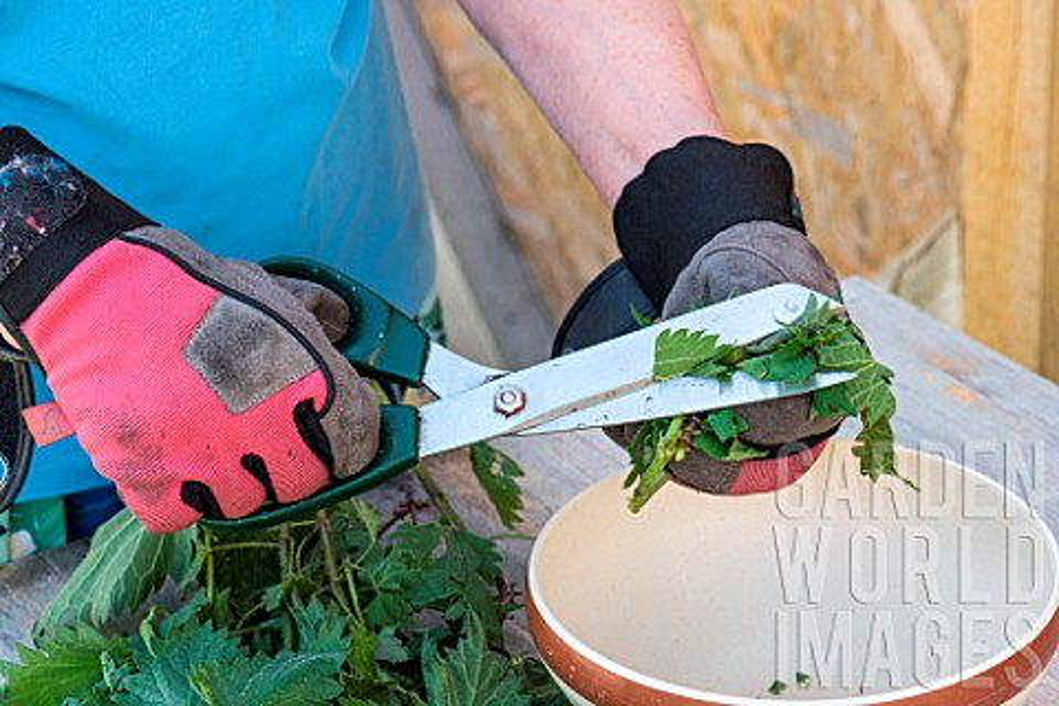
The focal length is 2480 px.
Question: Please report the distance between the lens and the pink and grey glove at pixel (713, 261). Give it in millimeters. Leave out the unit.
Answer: 1078

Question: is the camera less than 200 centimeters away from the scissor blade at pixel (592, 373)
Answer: yes

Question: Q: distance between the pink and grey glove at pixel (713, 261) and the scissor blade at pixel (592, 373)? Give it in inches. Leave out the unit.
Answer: 3.0

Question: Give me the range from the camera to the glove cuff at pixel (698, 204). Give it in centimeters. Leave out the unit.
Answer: 111.5

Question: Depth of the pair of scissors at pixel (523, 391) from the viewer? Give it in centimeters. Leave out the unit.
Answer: 106.2

